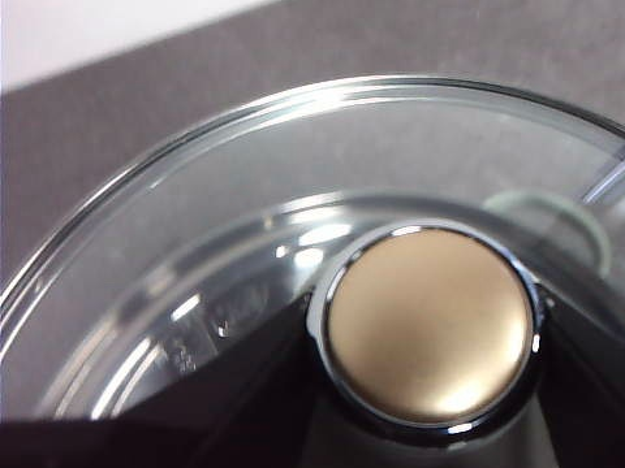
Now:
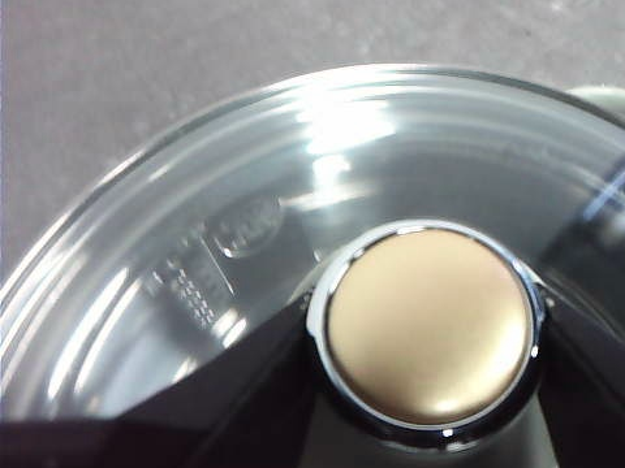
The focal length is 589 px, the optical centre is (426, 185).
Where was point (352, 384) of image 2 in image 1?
moved
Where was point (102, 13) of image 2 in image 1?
[105, 118]
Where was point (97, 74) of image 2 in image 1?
[98, 172]
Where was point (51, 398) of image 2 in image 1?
hidden
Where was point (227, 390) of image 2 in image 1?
on the gripper
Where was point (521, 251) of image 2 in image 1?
hidden
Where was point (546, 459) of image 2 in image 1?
moved
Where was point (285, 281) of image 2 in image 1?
hidden
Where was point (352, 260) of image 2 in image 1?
moved
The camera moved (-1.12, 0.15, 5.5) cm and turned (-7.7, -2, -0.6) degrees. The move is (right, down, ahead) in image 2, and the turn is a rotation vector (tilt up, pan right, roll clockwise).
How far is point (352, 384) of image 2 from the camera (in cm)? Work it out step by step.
In image 1: it moved, so can't triangulate
Depth: about 9.5 cm
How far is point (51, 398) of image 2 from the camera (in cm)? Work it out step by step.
In image 1: hidden, so can't triangulate
Depth: about 15.1 cm
